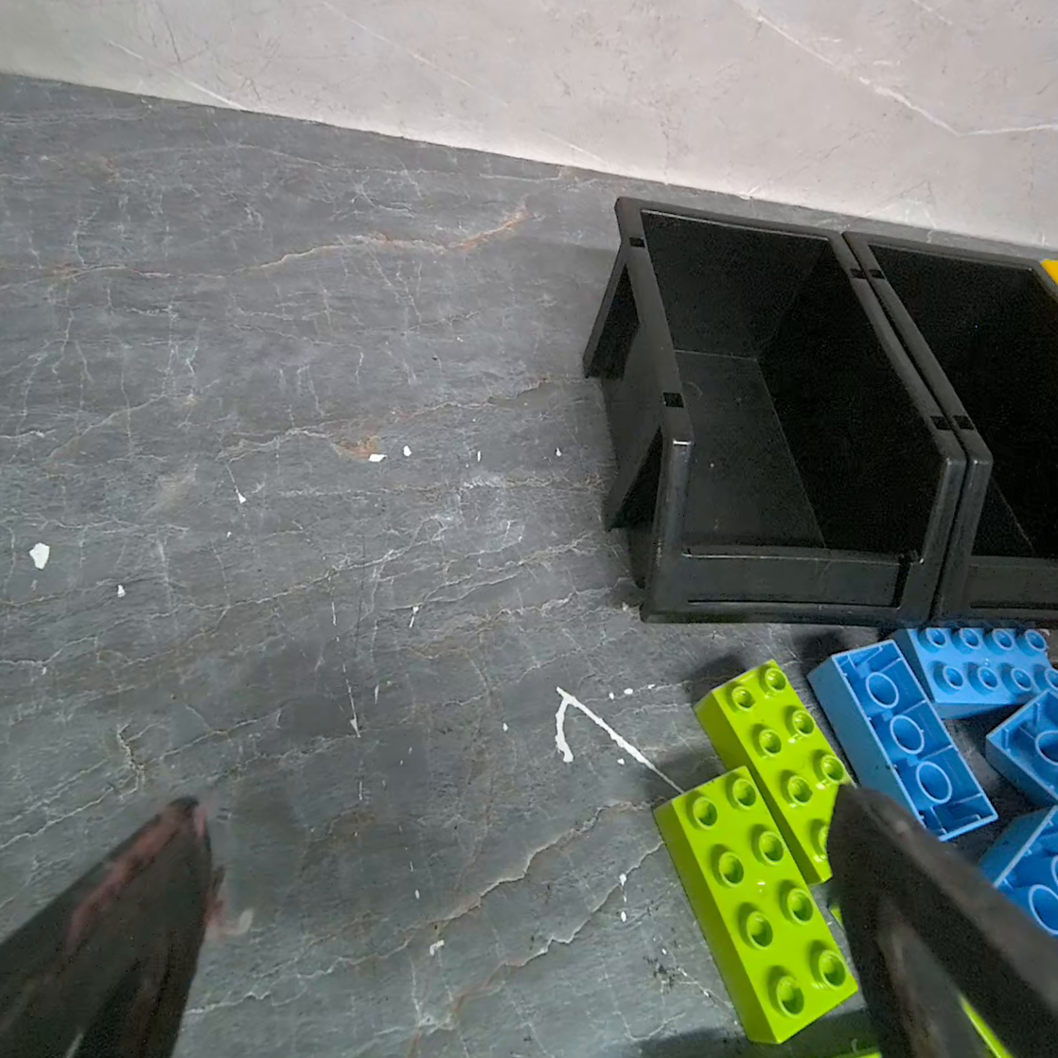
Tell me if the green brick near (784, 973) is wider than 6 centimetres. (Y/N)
N

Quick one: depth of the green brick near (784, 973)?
18.8 centimetres

